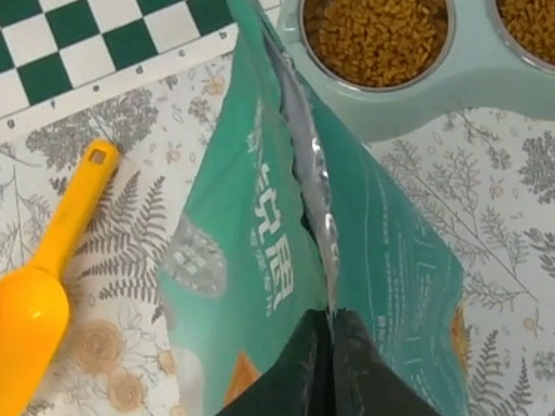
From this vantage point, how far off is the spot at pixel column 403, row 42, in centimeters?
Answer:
49.4 centimeters
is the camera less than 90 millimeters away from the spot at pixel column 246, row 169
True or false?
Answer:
false
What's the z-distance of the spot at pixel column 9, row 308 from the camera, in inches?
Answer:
18.4 inches
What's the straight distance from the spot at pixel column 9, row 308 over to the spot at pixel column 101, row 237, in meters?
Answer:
0.084 meters
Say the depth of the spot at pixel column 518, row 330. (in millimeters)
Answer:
476 millimeters
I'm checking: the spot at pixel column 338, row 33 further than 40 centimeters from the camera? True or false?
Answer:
true
